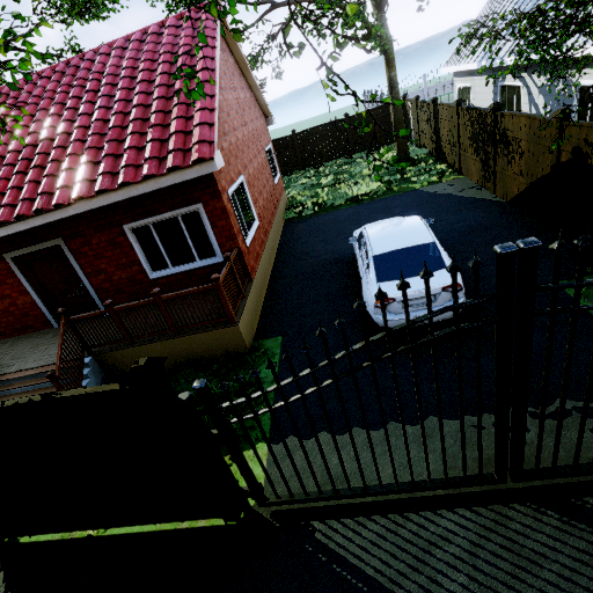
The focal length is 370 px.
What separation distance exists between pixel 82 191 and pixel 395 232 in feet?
21.2

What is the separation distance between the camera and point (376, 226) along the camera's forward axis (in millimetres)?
8170

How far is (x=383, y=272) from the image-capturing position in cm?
715

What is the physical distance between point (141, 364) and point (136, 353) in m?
5.02

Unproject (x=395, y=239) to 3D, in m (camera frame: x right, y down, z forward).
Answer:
(1.91, -1.09, 7.36)

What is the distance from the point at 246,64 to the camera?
13.3m

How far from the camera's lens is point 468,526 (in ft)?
12.8

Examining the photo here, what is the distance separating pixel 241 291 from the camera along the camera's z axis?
331 inches

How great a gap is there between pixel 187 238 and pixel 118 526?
6030mm

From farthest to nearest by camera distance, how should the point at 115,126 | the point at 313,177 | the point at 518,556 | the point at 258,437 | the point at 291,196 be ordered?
the point at 313,177 > the point at 291,196 > the point at 115,126 > the point at 258,437 > the point at 518,556

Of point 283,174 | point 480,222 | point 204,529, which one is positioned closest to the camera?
point 204,529

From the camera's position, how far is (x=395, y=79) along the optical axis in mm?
16919

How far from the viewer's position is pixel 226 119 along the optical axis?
1010 centimetres

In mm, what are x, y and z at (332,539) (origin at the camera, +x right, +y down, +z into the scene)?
(424, 2838, 4130)

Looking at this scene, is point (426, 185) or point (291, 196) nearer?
point (426, 185)

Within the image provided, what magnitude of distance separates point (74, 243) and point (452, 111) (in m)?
13.7

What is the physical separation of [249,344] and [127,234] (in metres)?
3.97

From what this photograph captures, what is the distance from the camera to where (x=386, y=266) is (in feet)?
23.3

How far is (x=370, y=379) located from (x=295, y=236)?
8412mm

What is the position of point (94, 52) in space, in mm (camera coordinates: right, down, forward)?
(-5937, -7095, 11306)

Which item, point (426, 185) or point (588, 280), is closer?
point (588, 280)

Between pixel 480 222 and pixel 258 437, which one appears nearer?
pixel 258 437

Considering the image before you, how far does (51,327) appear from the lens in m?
10.2
